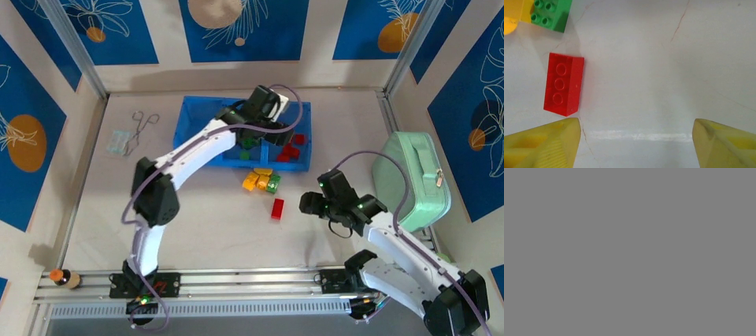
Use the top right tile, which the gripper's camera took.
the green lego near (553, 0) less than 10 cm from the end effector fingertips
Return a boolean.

False

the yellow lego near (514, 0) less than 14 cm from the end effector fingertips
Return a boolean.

False

